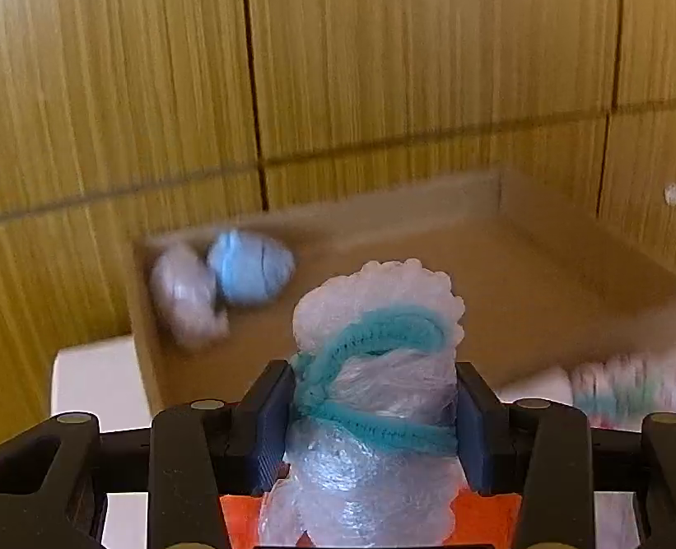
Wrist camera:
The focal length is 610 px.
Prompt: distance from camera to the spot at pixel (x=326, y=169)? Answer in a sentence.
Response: I'd say 17.0 inches.

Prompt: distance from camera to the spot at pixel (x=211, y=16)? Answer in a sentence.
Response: I'd say 13.8 inches.

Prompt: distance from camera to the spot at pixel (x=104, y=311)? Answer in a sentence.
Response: I'd say 16.8 inches.

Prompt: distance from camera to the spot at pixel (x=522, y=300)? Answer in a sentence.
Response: I'd say 15.6 inches.

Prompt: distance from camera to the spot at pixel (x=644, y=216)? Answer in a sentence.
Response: I'd say 23.2 inches.

